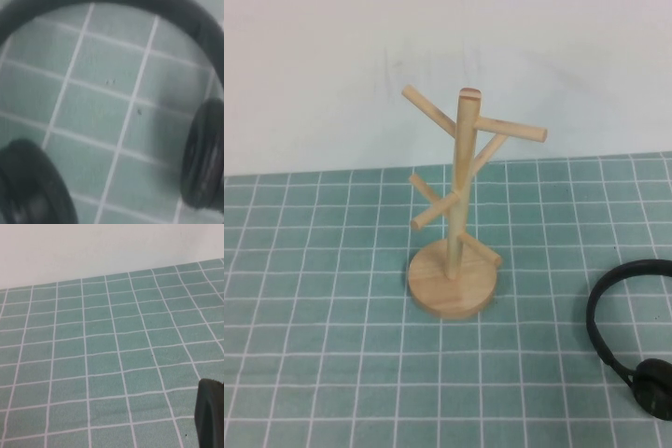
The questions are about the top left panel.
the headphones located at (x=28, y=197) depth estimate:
324 mm
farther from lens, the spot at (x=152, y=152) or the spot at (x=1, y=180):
the spot at (x=152, y=152)
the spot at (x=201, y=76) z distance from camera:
440 mm
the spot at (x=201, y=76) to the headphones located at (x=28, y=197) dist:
174 mm
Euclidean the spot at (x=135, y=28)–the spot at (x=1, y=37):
98 mm
